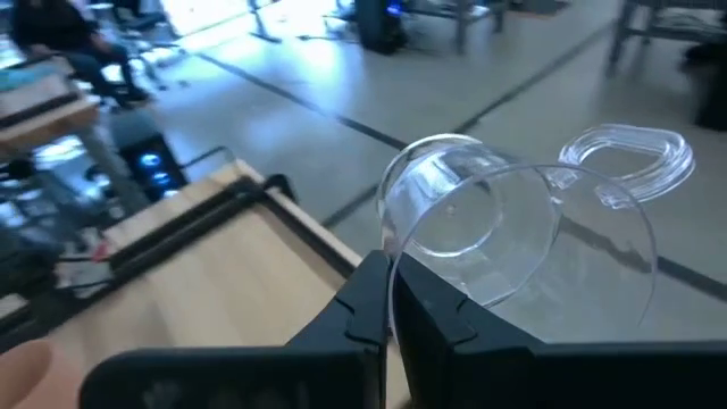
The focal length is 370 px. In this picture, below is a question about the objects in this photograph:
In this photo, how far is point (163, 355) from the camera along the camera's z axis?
0.115 feet

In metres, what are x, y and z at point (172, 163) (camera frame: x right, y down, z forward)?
(-1.018, -0.222, 1.991)

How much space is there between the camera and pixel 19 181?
2.462m

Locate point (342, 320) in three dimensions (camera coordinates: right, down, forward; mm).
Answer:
(-3, 21, 66)

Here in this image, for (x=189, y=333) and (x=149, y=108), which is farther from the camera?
(x=149, y=108)

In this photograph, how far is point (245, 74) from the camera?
367.4cm

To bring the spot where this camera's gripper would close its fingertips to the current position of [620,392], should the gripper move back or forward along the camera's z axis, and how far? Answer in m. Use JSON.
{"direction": "back", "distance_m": 0.072}

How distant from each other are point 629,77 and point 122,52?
419.7 cm

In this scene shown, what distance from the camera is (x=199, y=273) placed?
1.845ft

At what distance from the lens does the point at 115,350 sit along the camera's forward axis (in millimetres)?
534

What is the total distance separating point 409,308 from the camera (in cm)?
8.6

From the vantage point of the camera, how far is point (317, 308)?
1.573 ft

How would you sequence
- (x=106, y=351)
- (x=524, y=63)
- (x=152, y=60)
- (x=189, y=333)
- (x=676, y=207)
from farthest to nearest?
(x=152, y=60) > (x=524, y=63) > (x=676, y=207) > (x=106, y=351) > (x=189, y=333)

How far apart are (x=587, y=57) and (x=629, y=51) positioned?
0.975 feet

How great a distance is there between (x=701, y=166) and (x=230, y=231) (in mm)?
2284

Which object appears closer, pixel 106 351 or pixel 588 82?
pixel 106 351

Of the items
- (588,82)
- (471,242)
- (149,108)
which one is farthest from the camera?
(149,108)

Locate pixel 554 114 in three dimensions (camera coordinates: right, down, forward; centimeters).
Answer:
(122.4, -57.1, 234.1)

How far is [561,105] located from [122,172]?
2.570m

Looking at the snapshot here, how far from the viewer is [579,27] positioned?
3.223m

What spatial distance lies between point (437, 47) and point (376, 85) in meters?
0.836

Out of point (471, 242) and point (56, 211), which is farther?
point (56, 211)

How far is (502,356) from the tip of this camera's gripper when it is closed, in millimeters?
63

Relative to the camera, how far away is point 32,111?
4.352 ft

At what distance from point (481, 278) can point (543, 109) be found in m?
2.583

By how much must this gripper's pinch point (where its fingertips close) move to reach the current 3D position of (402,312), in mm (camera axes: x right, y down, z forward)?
(0, 8, -17)

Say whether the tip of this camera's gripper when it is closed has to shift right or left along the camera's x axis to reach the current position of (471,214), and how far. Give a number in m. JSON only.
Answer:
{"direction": "right", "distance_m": 0.041}
